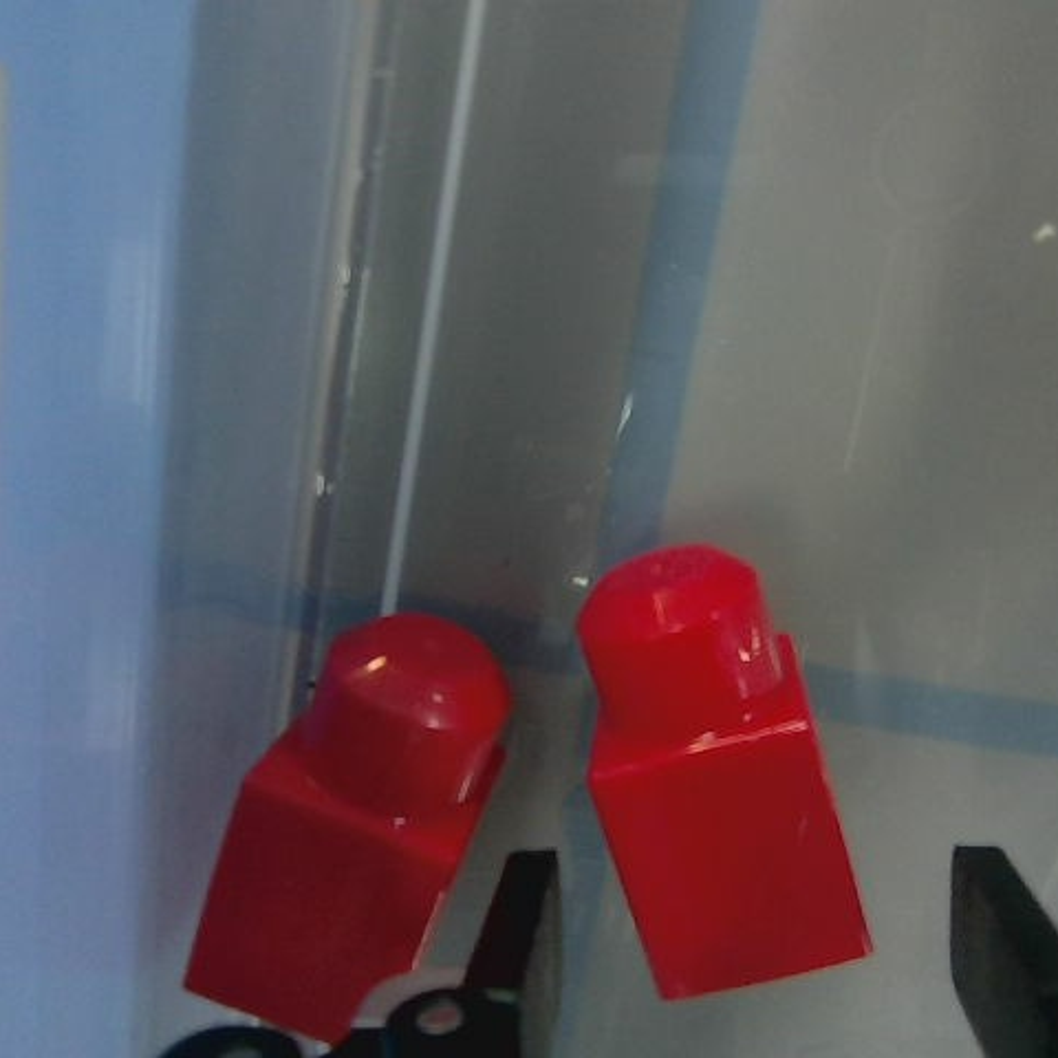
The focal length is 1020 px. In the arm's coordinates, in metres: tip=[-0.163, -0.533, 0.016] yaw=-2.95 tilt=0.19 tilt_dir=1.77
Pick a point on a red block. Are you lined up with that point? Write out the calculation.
Red block: pixel (721, 825)
Spot straight below the gripper: (753, 898)
Gap right in the image ≈ -0.006 m
Gap up in the image ≈ 0.024 m
Image right, in the arm's axes = (cos(yaw), sin(yaw)) = (cos(-2.95), sin(-2.95)) = (-0.982, -0.190)
Image up, in the arm's axes = (-sin(yaw), cos(yaw)) = (0.190, -0.982)
Move = gap right * image right + gap up * image up = -0.006 * (-0.982, -0.190) + 0.024 * (0.190, -0.982) = (0.010, -0.022) m
Target = tip + move = (-0.163, -0.533) + (0.010, -0.022) = (-0.153, -0.555) m
Length of the move = sqrt(0.010^2 + (-0.022)^2) = 0.024 m
Lined up (within 0.02 m)? 0.024 >= 0.02, so no
